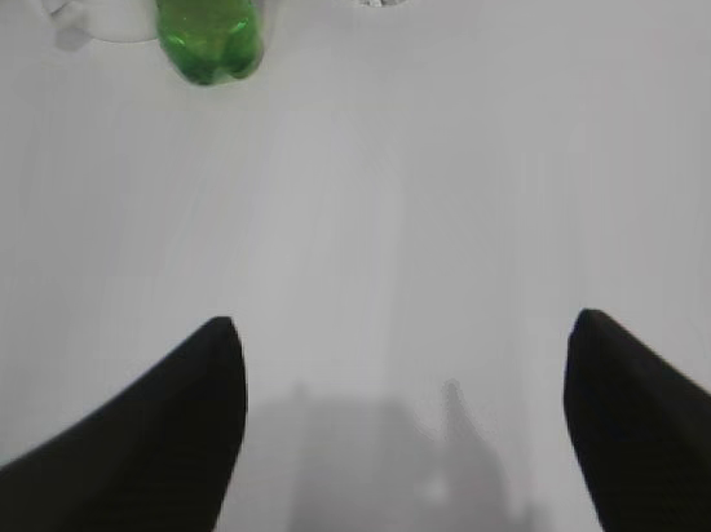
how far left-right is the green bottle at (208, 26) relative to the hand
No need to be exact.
left: 11 centimeters
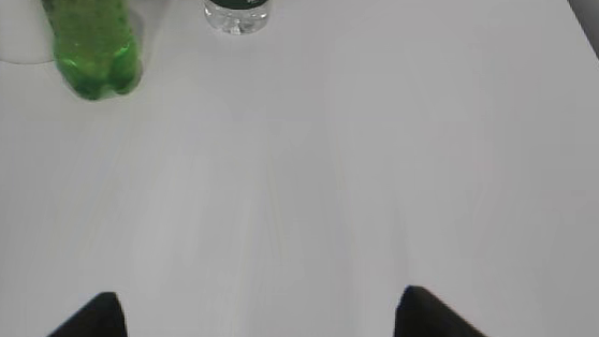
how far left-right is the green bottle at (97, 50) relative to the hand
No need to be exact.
left: 11 centimeters
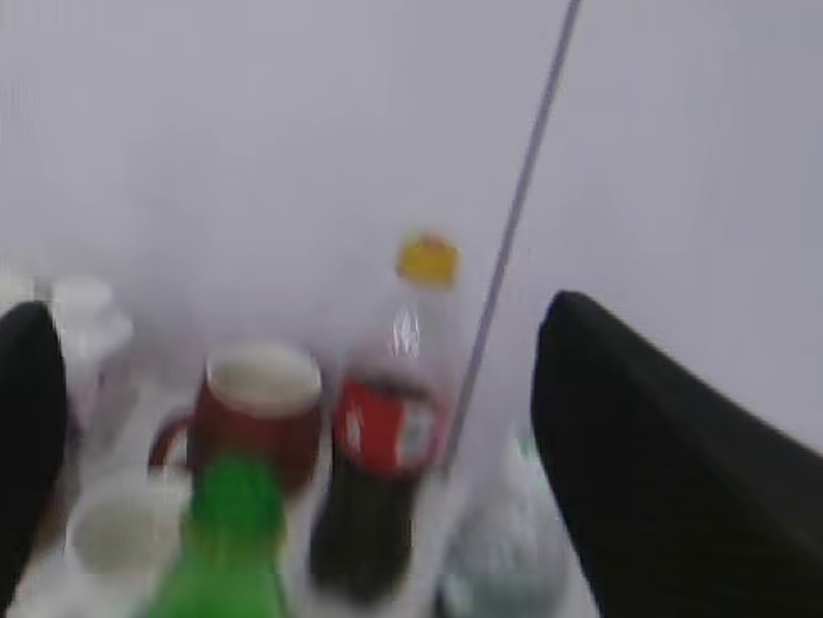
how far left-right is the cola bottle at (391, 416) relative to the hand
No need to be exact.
right: 5 centimeters
